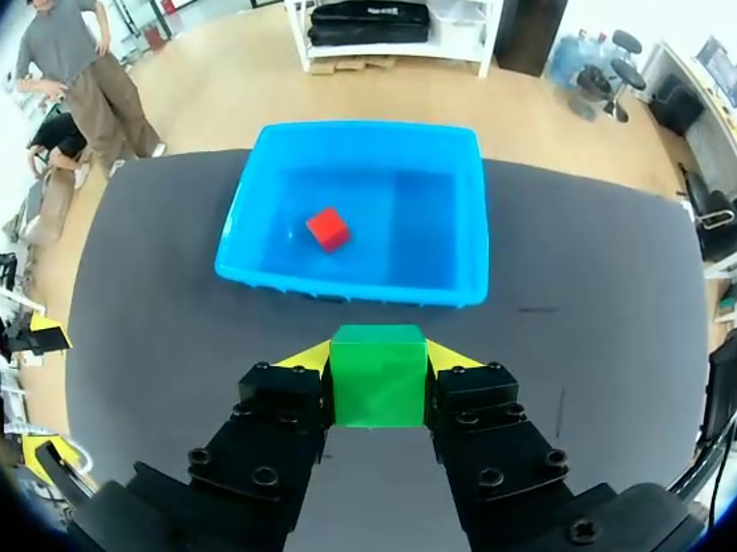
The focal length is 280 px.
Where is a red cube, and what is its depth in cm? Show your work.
Location: (328, 227)
Endpoints: (316, 238), (343, 219)
Span in pixels = sqrt((343 - 316)^2 + (238 - 219)^2) = 33 px
Real span ≈ 3.2 cm
Distance = focal length * real span / span in pixels = 280 * 3.2 / 33 = 27.2 cm
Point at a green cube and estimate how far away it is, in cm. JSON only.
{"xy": [379, 380], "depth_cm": 9.2}
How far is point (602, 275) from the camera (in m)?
0.268
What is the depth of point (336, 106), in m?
1.363
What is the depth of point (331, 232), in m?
0.261
